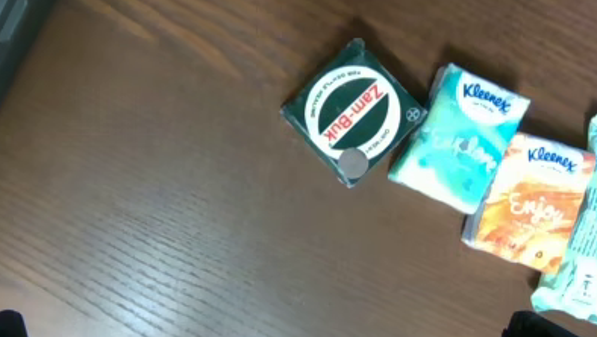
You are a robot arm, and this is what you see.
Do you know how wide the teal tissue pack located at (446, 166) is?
4.9 cm
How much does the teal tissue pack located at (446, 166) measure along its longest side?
7.3 cm
